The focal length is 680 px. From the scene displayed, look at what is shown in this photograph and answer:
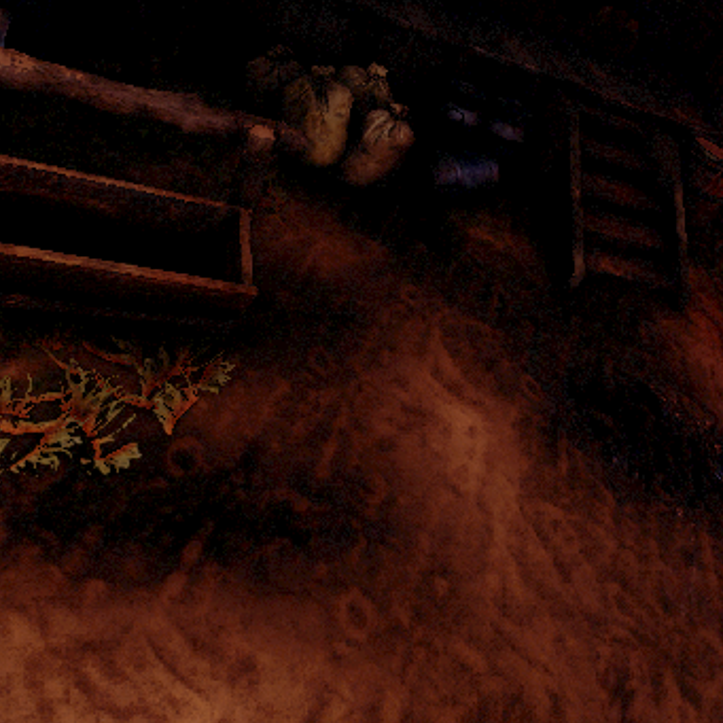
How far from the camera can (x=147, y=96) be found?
10.8 ft

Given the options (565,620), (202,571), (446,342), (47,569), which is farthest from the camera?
(446,342)

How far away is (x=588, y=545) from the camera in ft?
11.6

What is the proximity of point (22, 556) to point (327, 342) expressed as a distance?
185 centimetres

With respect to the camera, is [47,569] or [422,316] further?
[422,316]

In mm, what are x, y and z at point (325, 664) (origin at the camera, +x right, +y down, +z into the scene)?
(-120, 1127, 2652)

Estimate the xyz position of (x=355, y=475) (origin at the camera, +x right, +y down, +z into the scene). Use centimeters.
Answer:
(-1, 54, 332)

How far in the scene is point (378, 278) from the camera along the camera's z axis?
177 inches

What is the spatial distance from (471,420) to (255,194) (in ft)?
5.68

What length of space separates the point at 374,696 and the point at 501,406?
1.86 meters

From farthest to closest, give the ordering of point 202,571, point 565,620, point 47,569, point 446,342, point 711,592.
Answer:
point 446,342 → point 711,592 → point 565,620 → point 202,571 → point 47,569

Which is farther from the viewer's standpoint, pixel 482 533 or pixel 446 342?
pixel 446 342

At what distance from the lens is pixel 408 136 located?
5.12m

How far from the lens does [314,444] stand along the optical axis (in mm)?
3367

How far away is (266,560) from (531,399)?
6.64ft

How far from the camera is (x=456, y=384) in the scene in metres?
4.04

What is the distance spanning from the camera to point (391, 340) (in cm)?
411

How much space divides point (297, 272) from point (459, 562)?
200cm

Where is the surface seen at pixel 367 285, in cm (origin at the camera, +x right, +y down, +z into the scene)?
(6, -51, 441)

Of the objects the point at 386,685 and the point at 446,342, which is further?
the point at 446,342

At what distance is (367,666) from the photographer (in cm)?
271

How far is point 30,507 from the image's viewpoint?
8.91 ft

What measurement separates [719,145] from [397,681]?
19.4 feet
